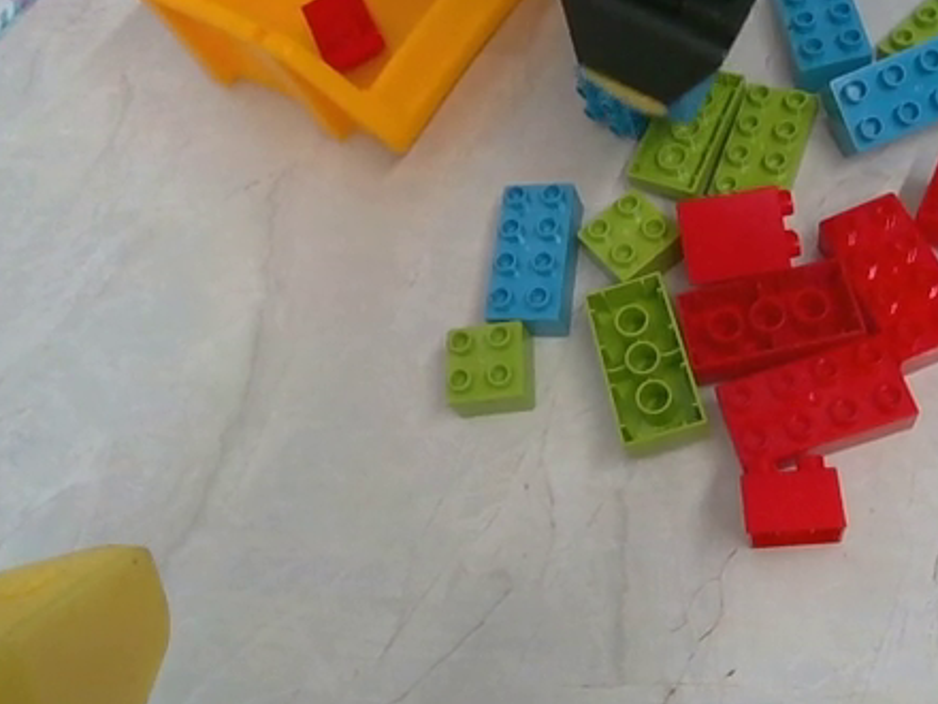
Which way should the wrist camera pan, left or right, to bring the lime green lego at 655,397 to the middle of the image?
Right.

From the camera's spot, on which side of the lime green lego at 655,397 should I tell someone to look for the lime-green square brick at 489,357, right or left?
Left.

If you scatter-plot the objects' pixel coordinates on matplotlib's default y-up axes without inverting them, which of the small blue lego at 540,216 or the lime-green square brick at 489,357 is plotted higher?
The lime-green square brick.

